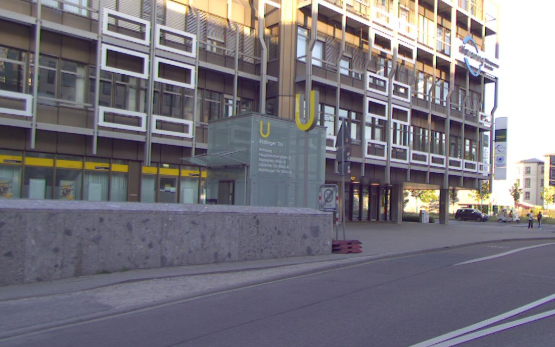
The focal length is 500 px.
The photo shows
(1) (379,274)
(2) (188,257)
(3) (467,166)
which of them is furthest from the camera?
(3) (467,166)

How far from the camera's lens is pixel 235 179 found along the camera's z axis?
55.9ft

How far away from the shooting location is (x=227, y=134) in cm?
1741

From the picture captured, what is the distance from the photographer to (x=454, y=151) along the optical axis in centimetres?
4070

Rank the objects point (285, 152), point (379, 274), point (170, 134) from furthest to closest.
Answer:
point (170, 134) > point (285, 152) > point (379, 274)

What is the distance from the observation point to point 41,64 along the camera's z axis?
21647 mm

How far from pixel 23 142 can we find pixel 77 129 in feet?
7.17

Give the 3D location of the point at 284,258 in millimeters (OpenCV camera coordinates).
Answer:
(154, 1788, 10776)

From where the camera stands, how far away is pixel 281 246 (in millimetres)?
11661

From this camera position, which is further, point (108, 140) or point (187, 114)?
point (187, 114)

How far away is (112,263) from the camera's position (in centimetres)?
913

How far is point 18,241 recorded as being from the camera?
26.9 feet

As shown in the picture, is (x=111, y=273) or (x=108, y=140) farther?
(x=108, y=140)

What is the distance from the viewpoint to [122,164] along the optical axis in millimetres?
24039

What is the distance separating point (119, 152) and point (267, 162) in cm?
990

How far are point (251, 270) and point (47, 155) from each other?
1559 cm

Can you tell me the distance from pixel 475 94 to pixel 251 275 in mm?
40172

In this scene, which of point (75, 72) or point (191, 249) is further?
point (75, 72)

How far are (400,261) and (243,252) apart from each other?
350cm

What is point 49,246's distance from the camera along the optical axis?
8490mm

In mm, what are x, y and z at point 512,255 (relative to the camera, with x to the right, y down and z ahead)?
(6422, 2155, 13413)

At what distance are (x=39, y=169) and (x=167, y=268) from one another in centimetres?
1870

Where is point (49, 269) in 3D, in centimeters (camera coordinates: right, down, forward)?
(-388, 157, 848)
